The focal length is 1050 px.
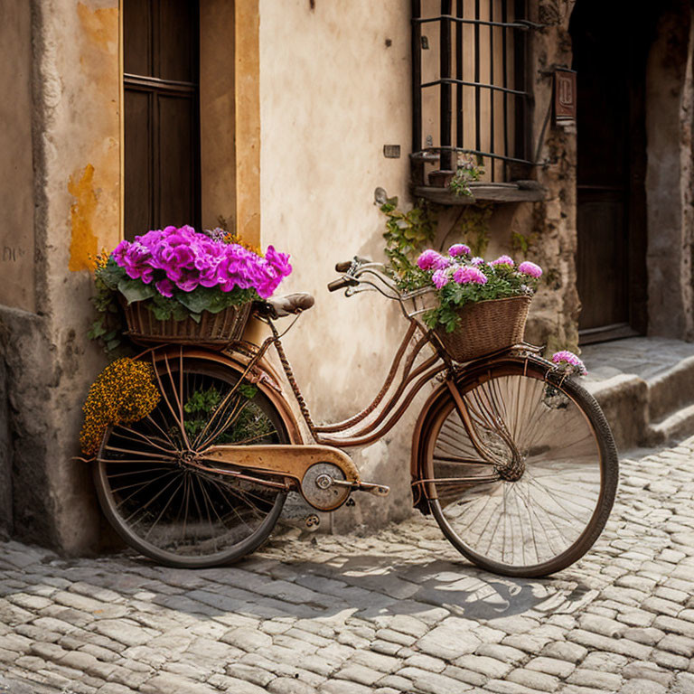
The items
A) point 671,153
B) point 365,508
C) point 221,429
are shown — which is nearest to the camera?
point 221,429

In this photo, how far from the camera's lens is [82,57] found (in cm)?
438

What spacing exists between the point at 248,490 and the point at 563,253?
321 centimetres

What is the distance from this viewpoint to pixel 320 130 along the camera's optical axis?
5.20 meters

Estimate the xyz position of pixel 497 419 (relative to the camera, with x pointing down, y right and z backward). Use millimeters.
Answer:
(312, 645, -4492)

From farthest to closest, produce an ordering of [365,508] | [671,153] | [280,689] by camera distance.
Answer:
[671,153]
[365,508]
[280,689]

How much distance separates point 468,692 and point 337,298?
247 centimetres

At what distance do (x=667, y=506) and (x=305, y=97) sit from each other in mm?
2954

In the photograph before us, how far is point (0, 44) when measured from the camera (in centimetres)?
449

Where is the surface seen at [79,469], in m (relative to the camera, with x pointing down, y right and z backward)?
(0.53, -1.15, -4.52)

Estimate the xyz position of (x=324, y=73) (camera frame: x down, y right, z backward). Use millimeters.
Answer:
(-1356, -110, -5199)

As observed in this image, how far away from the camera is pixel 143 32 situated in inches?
190

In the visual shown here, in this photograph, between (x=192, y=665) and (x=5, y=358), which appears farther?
(x=5, y=358)

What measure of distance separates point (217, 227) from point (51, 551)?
1.65m

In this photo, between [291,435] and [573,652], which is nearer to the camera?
[573,652]

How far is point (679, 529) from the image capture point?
532cm

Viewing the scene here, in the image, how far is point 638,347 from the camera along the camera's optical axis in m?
9.26

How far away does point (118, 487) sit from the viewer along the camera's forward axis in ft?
15.4

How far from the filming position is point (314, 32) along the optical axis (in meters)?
5.13

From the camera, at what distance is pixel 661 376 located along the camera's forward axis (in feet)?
26.5

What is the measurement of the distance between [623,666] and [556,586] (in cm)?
84

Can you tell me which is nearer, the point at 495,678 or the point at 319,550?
the point at 495,678

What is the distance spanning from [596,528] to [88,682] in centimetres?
212
